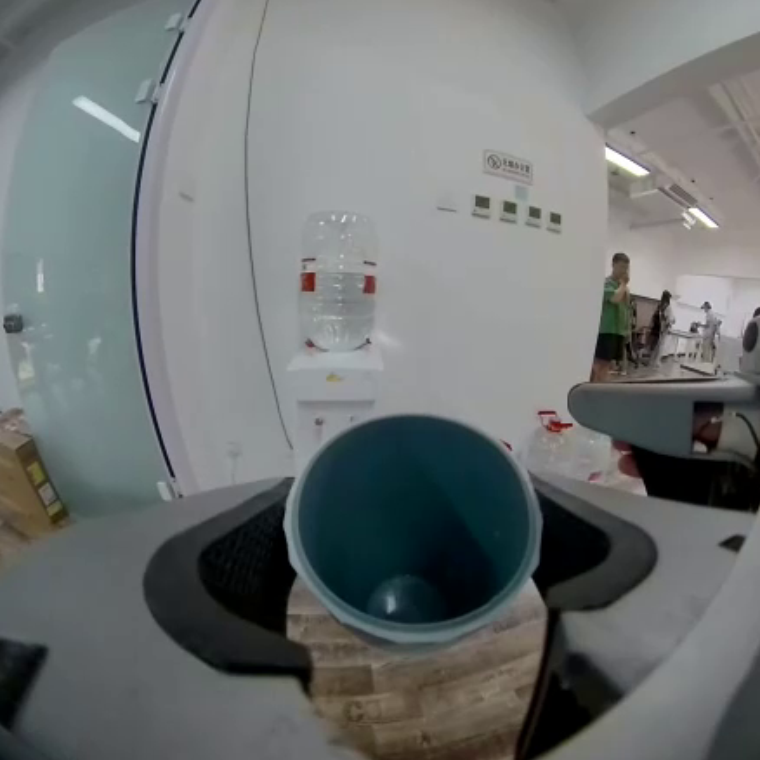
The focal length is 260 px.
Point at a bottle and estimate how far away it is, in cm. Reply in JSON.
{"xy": [337, 240], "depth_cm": 74.2}
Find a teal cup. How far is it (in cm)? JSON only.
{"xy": [412, 517], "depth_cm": 10.3}
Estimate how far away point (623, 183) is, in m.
3.313
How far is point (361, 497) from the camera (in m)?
0.095
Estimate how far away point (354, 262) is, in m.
0.765
